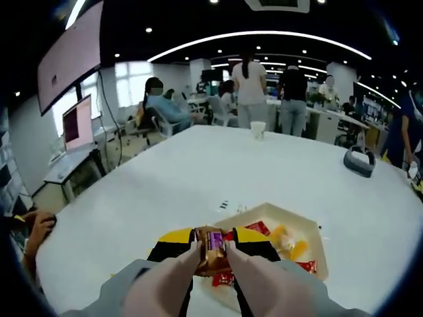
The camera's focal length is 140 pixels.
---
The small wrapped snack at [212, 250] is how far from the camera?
0.09 meters

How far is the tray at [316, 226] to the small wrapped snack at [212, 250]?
0.22 meters

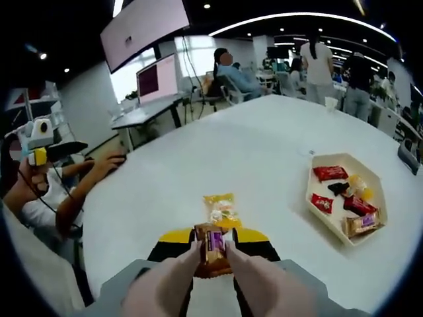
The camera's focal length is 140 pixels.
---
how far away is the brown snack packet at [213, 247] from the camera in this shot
0.10 meters

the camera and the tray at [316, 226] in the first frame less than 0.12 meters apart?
no

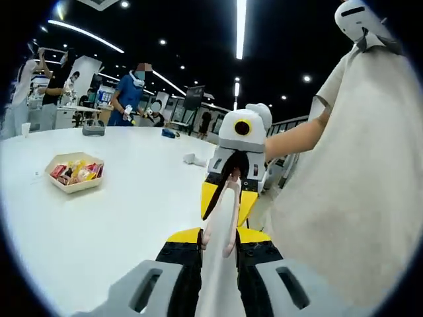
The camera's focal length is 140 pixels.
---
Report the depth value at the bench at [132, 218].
0.24 meters

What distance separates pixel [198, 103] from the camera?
1.95 meters

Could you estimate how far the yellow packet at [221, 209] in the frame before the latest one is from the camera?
0.21 meters

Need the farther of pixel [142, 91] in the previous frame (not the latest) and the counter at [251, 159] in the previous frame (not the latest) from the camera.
pixel [142, 91] in the previous frame (not the latest)

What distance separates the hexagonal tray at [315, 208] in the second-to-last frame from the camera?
0.16 meters

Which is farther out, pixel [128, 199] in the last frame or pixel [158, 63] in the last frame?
pixel [158, 63] in the last frame

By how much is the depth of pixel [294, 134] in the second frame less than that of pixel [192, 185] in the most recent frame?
0.13 meters

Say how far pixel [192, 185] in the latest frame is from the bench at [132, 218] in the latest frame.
0.28 meters

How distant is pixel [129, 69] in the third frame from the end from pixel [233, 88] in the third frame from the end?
4.07 meters

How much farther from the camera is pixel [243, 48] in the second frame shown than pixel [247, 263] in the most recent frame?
4.12 meters

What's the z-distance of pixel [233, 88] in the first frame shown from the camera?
1.98 meters

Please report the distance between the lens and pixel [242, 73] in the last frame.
3.29 meters

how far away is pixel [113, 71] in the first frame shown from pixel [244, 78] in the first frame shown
4.41 meters

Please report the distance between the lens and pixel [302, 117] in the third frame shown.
4.39 meters

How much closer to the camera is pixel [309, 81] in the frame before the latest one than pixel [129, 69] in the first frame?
2.21 meters

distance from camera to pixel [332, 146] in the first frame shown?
0.56 meters

